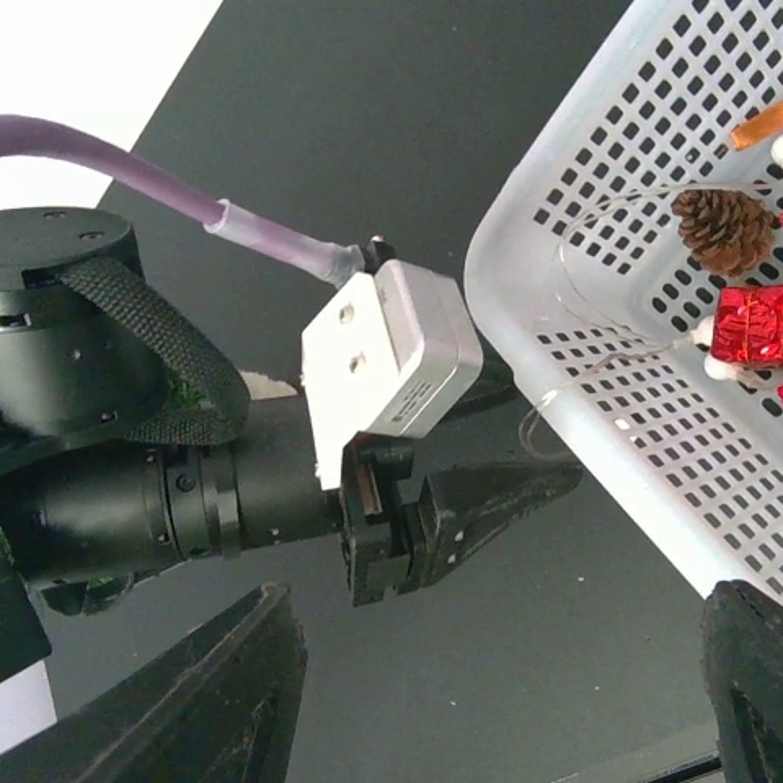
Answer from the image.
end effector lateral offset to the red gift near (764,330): right: 12 cm
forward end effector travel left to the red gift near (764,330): 19 cm
